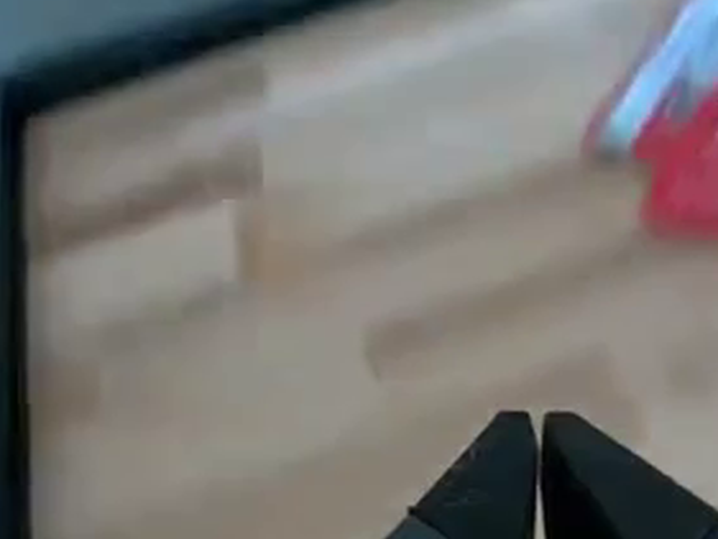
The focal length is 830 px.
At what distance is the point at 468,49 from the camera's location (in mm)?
405

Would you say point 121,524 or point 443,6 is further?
point 443,6

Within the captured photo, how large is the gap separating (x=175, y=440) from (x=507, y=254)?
15.0 cm

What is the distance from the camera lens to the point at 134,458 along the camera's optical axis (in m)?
0.33

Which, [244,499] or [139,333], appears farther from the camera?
[139,333]

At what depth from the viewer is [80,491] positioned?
32.2 cm

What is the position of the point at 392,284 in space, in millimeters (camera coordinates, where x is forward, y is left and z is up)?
(340, -14, -6)

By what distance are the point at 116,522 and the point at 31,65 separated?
0.25m

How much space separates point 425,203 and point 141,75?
0.603ft

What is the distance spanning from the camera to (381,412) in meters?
0.31

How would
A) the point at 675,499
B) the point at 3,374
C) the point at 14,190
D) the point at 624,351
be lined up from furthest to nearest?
the point at 14,190
the point at 3,374
the point at 624,351
the point at 675,499

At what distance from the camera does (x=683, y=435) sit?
0.898ft

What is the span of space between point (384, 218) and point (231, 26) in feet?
0.50

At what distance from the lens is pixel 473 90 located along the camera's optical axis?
15.31 inches

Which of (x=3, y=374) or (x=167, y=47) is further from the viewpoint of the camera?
(x=167, y=47)

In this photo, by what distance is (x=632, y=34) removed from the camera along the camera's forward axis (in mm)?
384

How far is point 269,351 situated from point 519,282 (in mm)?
104

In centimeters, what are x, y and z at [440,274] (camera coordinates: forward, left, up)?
(33.7, -3.4, -0.2)

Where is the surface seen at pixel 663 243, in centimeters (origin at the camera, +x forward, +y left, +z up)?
(31.8, -12.0, 1.0)

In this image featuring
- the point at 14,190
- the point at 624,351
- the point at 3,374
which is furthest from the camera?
the point at 14,190

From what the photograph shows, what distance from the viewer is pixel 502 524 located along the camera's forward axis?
6.9 cm

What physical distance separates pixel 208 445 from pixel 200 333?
2.03 inches

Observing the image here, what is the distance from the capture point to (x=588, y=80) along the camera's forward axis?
1.230ft
